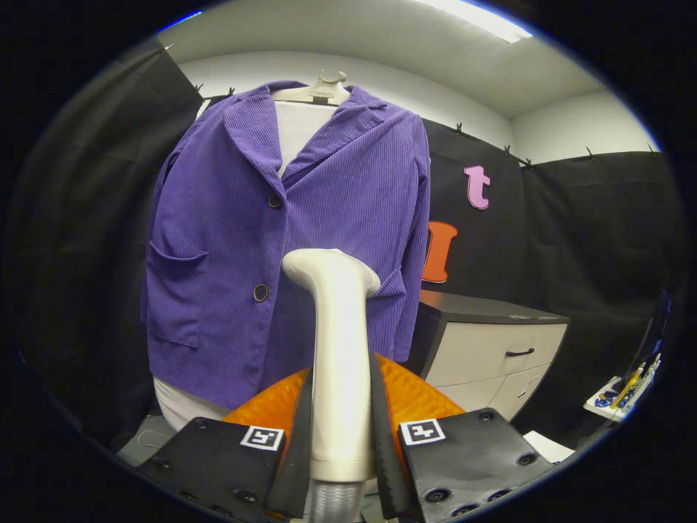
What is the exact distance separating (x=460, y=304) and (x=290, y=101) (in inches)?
23.80

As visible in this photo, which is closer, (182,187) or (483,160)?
(182,187)

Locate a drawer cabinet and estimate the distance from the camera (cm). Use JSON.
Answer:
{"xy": [491, 349], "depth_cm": 42.0}

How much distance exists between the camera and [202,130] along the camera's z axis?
288 mm

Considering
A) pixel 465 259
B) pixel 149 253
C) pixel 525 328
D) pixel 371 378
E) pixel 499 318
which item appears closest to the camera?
pixel 371 378

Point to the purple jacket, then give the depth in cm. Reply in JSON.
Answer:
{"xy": [280, 239], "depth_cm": 27.6}

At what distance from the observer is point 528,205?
45.50 inches

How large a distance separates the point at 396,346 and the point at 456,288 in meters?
0.845

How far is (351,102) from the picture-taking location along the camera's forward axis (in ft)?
1.074

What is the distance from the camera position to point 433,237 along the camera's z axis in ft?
3.490

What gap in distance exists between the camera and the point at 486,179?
1105 mm

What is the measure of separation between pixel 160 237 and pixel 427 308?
17.91 inches

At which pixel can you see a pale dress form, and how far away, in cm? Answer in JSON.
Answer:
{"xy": [178, 403], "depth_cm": 28.3}

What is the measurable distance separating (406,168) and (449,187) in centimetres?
88.3

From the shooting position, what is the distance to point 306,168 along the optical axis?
0.991ft

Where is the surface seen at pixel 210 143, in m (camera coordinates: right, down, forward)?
(-0.218, -0.220, 0.289)

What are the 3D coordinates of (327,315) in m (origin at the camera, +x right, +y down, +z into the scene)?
(-0.013, 0.037, 0.140)

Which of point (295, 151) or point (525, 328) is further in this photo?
point (525, 328)

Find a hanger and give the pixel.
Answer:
(322, 88)

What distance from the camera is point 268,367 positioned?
27.2 cm

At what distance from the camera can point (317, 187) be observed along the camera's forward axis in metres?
0.307
